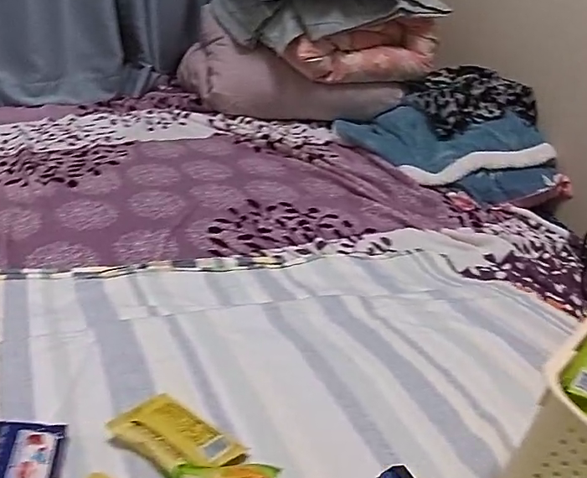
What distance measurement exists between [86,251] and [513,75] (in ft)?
4.19

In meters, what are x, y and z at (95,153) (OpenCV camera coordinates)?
(-0.386, -0.180, 0.975)

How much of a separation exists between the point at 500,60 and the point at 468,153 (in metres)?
0.42

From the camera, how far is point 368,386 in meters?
0.40

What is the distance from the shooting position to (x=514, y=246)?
37.06 inches

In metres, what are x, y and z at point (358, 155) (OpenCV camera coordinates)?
(0.157, -0.196, 1.199)

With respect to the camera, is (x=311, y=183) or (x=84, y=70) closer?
(x=311, y=183)

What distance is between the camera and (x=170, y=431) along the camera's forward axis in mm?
300

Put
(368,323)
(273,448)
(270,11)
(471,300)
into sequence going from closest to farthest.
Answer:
(273,448)
(368,323)
(471,300)
(270,11)

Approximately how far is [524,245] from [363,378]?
0.74 metres

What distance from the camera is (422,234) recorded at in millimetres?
905

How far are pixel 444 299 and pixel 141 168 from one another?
0.61 metres

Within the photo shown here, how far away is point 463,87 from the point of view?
126.9 centimetres

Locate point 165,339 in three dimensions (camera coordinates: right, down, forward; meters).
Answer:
(-0.107, 0.084, 0.419)

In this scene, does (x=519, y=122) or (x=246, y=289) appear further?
(x=519, y=122)

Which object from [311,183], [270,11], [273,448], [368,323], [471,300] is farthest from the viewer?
[270,11]

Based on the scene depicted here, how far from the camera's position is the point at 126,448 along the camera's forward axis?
29.7 cm

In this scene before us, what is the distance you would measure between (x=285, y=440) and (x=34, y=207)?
597 mm

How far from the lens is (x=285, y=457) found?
318mm

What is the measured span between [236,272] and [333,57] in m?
0.84

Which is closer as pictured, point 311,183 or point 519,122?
point 311,183

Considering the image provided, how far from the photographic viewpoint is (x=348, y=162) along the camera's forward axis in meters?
1.15

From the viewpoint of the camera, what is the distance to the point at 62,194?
0.79m
